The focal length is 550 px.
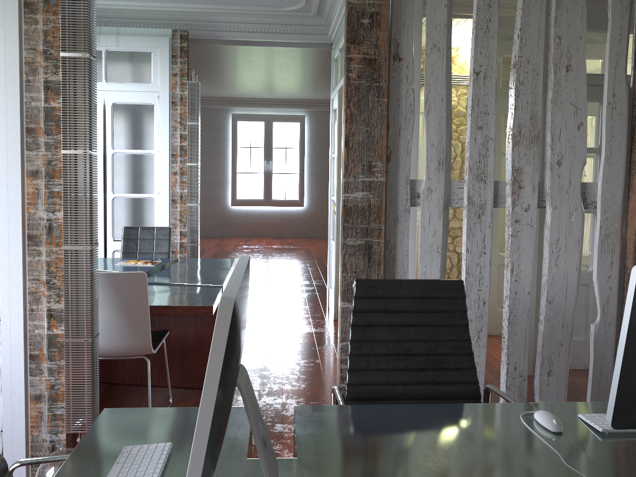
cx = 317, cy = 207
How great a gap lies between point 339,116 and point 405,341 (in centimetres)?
346

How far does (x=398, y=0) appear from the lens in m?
2.30

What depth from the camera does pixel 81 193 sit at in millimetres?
2292

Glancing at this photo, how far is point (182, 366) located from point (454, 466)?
103 inches

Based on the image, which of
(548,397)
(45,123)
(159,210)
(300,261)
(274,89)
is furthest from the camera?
(274,89)

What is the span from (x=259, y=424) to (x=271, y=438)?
6.42ft

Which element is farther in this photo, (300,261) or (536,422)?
(300,261)

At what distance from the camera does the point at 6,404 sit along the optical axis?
7.72 feet

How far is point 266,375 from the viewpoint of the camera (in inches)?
151

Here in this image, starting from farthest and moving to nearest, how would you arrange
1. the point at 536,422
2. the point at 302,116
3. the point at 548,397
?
1. the point at 302,116
2. the point at 548,397
3. the point at 536,422

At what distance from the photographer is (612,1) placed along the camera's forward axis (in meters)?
2.37

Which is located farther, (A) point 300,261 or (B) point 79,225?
(A) point 300,261

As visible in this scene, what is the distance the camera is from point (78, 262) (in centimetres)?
230

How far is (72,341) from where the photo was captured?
91.3 inches

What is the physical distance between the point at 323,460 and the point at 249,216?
426 inches

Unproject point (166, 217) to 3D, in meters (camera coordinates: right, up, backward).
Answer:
(-1.50, -0.10, -5.42)

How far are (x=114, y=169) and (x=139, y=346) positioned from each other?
3326 mm

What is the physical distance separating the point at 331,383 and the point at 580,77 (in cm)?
243

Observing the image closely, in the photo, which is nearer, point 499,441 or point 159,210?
point 499,441

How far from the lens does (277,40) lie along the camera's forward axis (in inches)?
224

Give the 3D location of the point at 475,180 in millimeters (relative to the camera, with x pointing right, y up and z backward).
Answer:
(680, 118, -2377)

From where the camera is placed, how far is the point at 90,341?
232cm

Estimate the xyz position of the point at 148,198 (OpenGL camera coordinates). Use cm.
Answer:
(-178, 10, -575)
